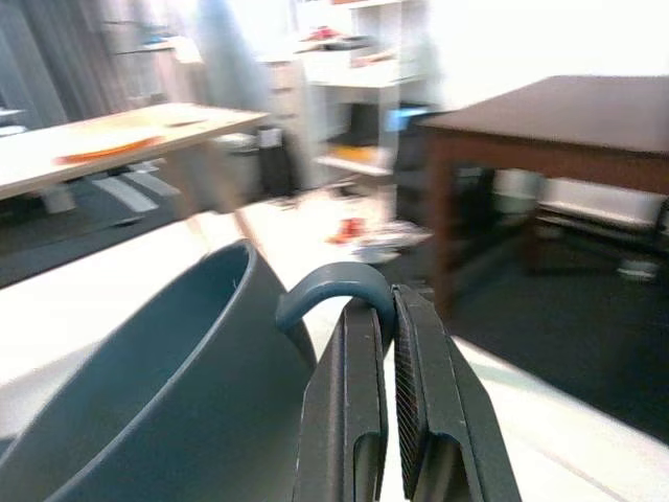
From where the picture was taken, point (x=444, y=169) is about 89.1 centimetres away.
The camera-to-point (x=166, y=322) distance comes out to 18.6 centimetres.
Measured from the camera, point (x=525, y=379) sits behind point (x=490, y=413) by 97.1 centimetres.
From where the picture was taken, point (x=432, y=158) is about 89.7 centimetres away.
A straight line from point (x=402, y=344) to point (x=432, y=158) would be 86.0 centimetres long.
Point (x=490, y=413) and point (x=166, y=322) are 15.3 centimetres apart.
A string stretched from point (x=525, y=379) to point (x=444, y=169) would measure 56.5 centimetres.
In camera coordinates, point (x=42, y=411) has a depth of 16.9 centimetres.
